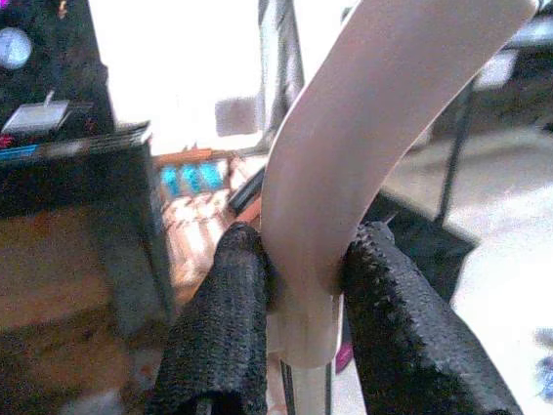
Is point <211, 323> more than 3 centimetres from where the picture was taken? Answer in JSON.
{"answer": true}
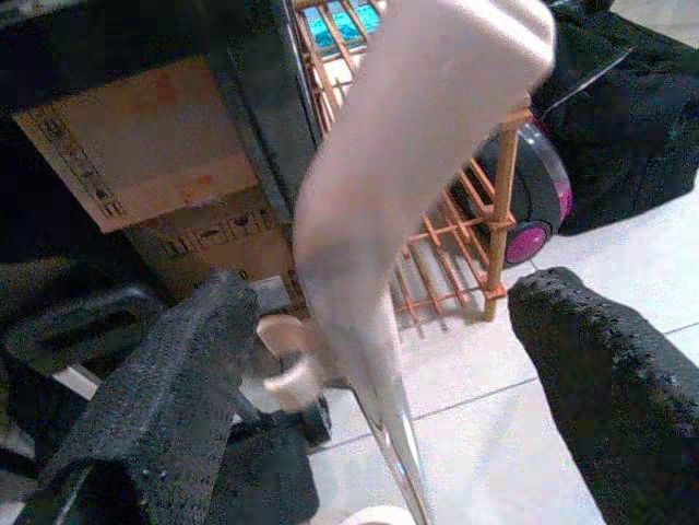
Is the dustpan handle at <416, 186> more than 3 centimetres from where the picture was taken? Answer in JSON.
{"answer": true}
